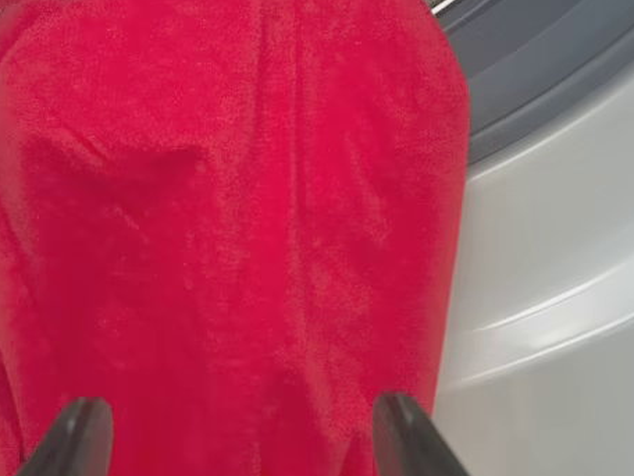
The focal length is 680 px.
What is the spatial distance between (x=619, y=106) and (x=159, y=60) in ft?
0.446

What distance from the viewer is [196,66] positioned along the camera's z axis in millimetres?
173

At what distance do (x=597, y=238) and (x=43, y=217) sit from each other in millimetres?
178

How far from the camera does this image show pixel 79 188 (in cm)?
16.9

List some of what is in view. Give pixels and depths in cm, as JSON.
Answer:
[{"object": "hanging clothes", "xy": [210, 208], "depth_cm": 17.7}]

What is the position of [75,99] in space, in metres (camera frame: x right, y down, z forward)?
(-0.059, -0.034, 0.163)

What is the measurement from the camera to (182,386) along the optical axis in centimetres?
19.4

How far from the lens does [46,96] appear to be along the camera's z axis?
16.1 cm

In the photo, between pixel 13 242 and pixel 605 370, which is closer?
pixel 13 242

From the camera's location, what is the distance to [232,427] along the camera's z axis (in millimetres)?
198

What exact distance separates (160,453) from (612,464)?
0.211m

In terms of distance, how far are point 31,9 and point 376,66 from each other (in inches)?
3.64

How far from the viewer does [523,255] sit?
243mm

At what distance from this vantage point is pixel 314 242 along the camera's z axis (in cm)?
19.1

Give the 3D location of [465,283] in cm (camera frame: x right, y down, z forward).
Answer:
(5.3, 1.7, 24.9)

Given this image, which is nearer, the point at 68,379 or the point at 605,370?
the point at 68,379

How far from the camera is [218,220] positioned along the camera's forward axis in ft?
0.582
